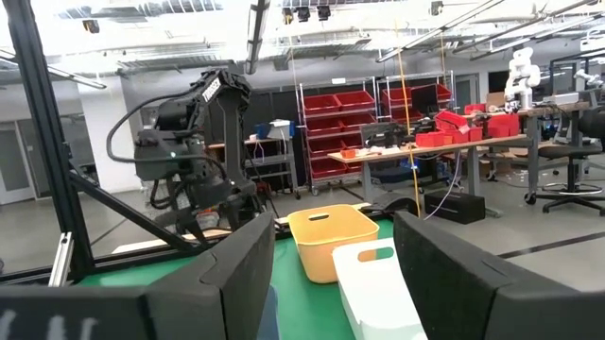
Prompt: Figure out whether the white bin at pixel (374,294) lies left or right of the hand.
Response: right

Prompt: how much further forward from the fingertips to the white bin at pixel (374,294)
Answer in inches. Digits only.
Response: 9.0

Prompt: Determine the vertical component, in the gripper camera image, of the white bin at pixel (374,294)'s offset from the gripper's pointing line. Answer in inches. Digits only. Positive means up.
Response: -9.5

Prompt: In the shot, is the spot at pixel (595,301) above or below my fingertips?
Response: below

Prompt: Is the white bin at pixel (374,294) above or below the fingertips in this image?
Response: below

